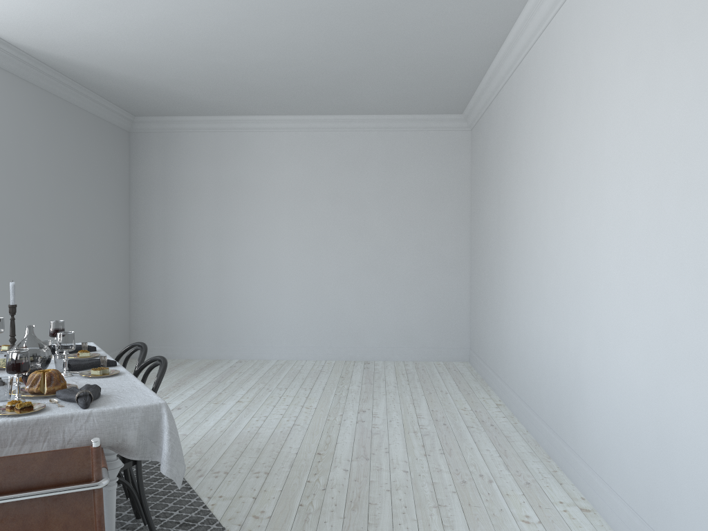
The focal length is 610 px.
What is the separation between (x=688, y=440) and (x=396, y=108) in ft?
20.2

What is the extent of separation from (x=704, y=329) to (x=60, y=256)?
6314 mm

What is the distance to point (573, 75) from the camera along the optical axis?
3975mm

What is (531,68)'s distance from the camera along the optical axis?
508cm

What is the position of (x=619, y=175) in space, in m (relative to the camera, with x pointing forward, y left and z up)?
(3.22, -1.39, 0.47)

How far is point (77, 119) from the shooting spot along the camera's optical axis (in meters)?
7.09

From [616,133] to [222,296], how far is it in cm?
628

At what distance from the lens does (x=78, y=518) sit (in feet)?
6.58

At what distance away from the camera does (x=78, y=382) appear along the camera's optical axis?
2.84 m

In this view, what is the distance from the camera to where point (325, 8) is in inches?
187

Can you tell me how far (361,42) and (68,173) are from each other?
369 centimetres

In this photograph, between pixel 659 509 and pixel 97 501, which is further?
pixel 659 509

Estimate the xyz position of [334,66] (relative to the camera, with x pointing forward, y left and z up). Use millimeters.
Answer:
(6167, 191, 2006)

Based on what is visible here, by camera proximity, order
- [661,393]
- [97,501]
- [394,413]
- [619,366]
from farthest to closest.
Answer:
1. [394,413]
2. [619,366]
3. [661,393]
4. [97,501]

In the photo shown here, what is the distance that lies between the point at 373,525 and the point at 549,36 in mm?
3596

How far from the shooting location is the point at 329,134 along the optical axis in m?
8.44

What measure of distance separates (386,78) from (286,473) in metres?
4.31

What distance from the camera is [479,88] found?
689 cm

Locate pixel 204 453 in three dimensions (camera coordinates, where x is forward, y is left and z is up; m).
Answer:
(4.44, 1.08, -1.36)

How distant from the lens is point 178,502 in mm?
3530

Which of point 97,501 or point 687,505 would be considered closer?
point 97,501

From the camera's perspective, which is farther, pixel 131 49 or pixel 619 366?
pixel 131 49

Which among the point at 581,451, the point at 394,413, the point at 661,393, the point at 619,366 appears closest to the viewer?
the point at 661,393
